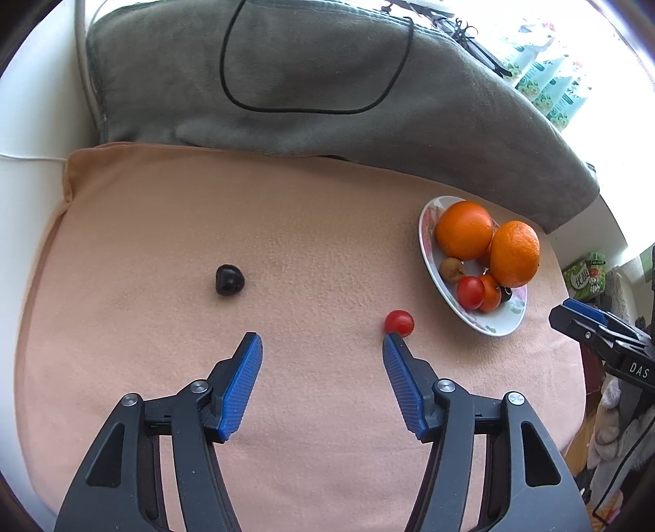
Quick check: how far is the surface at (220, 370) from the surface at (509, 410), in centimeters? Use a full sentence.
The straight-line distance between the surface at (220, 370) and the surface at (509, 410) is 10.2 centimeters.

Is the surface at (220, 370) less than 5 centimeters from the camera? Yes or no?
no

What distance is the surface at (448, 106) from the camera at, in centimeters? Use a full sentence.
The camera is separated from the surface at (448, 106) by 19.0 centimeters.

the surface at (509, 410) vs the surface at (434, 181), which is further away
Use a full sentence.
When the surface at (509, 410) and the surface at (434, 181) are compared by camera distance, the farther is the surface at (434, 181).

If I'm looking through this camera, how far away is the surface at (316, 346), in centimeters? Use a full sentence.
Measured from the camera, the surface at (316, 346) is 19.4 centimeters away.

